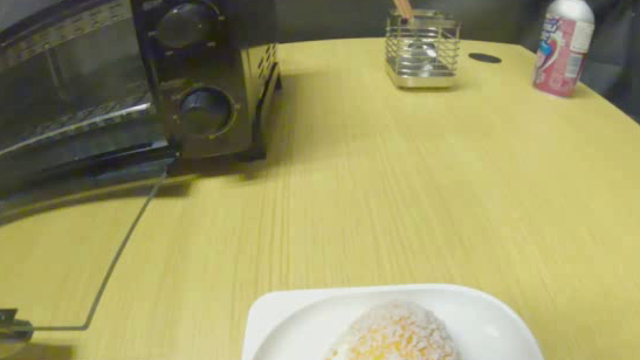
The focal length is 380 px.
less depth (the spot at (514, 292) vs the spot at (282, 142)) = The spot at (514, 292).
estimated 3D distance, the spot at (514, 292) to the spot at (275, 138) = 23.6 cm.
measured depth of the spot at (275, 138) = 33.3 cm.
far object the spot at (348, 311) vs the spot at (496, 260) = The spot at (496, 260).
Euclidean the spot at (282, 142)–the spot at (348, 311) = 19.2 cm.
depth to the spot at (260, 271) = 21.1 cm.
